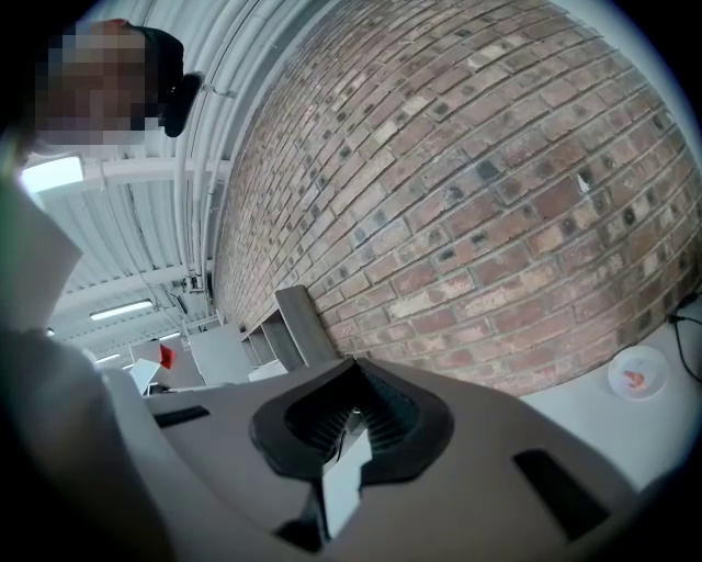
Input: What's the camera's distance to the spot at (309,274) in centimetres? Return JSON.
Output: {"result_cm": 62.7}
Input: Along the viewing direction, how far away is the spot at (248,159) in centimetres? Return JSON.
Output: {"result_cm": 81.9}
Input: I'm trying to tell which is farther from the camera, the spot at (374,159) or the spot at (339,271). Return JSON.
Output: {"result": "spot at (339,271)"}
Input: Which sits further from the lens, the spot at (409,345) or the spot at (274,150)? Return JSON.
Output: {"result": "spot at (274,150)"}
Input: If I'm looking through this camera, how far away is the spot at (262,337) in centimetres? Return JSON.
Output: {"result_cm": 91.3}
